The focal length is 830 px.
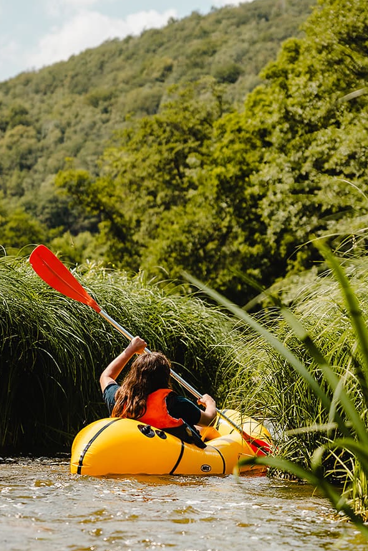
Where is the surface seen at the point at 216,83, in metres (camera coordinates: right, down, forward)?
(1.52, -8.93, 39.09)

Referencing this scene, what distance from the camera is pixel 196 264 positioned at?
2795 cm

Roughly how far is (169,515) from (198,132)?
32.5m

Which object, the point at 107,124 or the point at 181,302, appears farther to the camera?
the point at 107,124

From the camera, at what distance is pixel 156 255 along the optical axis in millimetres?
28667

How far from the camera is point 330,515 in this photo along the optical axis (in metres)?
4.86

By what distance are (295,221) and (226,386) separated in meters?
13.8

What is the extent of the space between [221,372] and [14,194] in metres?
68.7

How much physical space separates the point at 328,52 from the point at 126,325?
1639 centimetres

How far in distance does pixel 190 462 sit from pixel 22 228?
5875cm

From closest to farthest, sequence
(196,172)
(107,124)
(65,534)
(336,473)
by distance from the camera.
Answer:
(65,534), (336,473), (196,172), (107,124)

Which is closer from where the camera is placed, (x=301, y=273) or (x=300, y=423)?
(x=300, y=423)

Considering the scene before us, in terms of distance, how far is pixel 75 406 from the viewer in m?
8.00

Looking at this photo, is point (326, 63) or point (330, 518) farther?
point (326, 63)

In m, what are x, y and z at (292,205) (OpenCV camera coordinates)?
(2.94, -1.89, 22.48)

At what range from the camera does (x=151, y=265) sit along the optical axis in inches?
1109

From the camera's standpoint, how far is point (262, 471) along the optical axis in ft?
23.9

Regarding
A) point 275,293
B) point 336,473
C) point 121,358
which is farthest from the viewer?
point 121,358

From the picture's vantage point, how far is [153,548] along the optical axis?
3.83 m

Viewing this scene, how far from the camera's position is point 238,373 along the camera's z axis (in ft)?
24.8

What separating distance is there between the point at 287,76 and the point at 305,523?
80.0 ft

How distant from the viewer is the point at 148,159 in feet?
117

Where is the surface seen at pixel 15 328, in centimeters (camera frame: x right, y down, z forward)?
(-152, 48, 744)
